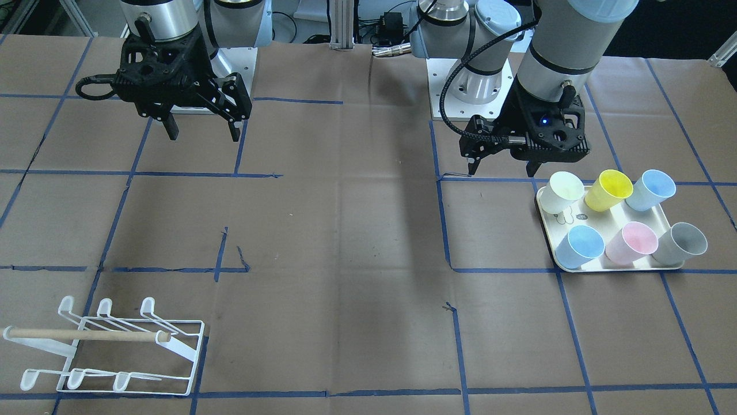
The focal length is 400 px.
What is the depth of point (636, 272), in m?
0.88
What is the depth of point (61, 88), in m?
1.08
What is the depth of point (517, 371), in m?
0.77
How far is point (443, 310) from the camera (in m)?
0.82
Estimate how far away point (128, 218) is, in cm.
89.4
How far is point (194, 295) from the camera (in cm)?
81.0
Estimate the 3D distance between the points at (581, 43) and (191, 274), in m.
0.78
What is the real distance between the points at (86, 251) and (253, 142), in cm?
43.2
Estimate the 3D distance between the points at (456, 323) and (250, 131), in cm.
68.2
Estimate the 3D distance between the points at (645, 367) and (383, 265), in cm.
54.9
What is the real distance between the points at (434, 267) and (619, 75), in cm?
88.3
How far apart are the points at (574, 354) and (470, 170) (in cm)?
46.1
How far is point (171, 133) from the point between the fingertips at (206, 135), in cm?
4.8
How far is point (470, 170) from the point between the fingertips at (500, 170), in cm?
5.0
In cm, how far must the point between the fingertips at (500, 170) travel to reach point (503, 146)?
7.7
